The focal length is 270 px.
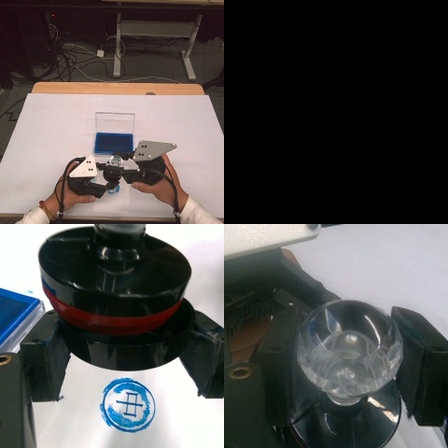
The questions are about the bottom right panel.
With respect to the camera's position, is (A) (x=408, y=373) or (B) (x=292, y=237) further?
(B) (x=292, y=237)

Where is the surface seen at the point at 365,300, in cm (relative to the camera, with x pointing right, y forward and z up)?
(3.8, 34.7, 4.7)

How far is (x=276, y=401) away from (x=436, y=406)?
0.046 m

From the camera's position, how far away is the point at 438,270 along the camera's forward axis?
15.76 inches

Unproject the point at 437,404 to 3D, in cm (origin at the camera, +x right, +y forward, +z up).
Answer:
(2.9, 8.0, -2.0)

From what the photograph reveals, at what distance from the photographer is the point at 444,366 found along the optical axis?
0.076 m

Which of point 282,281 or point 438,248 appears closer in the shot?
point 282,281

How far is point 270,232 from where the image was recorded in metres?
0.111

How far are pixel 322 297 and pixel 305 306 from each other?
0.041 ft

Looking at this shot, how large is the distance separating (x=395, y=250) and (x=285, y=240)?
35.6 cm

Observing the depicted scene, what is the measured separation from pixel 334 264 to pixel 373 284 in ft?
0.232

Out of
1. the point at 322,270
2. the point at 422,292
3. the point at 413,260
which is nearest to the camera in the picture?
the point at 422,292

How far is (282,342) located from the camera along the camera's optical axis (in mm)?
79

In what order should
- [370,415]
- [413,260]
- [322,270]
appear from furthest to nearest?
[413,260]
[322,270]
[370,415]

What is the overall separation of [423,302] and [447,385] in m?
0.291

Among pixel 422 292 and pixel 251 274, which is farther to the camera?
pixel 422 292

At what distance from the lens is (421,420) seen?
8.3 centimetres

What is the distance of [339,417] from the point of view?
9.8 centimetres

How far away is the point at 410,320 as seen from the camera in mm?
95

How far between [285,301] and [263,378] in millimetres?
105

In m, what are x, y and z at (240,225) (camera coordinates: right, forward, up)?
(-0.039, 0.107, 0.046)

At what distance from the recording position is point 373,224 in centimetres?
49.5

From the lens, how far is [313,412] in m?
0.099
